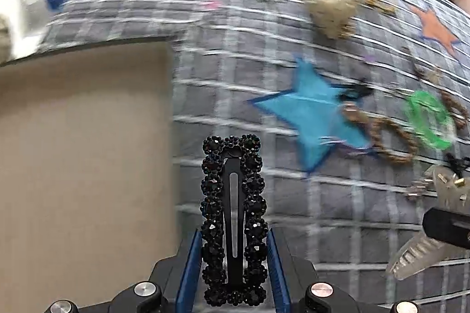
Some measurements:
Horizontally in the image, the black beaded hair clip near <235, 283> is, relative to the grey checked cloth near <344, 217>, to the left.
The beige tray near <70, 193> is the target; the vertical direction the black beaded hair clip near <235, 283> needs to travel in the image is up.
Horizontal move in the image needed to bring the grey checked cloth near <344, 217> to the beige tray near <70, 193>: left.
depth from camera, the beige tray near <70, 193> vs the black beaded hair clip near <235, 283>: farther
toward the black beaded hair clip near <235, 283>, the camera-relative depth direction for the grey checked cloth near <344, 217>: closer
